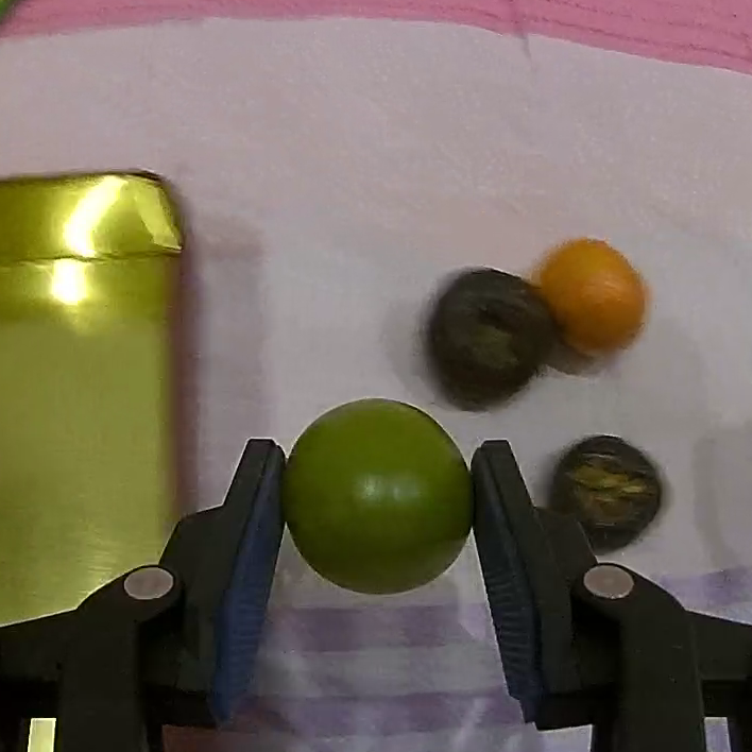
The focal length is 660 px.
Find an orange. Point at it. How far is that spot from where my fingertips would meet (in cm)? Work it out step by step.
Where the fingertips would meet: at (378, 461), depth ≈ 13.1 cm
Orange: at (593, 291), depth ≈ 19.1 cm
Forward = object depth - fingertip depth = 19.1 - 13.1 = 6.0 cm
Right of the fingertips ≈ 6.4 cm
Down from the fingertips ≈ -3.4 cm
Total distance = √(forward² + right² + down²) = √(6.0² + 6.4² + (-3.4)²) = 9.4 cm
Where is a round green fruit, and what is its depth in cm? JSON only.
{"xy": [374, 478], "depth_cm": 10.5}
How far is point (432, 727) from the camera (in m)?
0.156
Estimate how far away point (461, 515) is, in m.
0.109
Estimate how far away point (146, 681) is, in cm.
6.3
